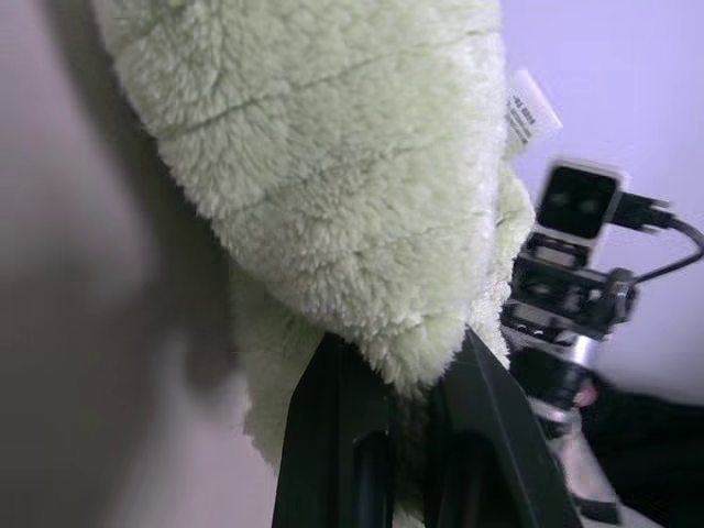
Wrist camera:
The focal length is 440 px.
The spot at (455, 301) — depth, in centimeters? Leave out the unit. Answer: 6.6
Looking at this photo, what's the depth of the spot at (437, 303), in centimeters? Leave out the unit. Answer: 6.4
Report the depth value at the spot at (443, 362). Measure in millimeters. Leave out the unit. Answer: 64
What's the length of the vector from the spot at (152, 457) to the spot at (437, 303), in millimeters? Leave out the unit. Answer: 67
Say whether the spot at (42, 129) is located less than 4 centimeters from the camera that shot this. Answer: Nope
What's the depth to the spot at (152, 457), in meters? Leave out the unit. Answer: 0.087
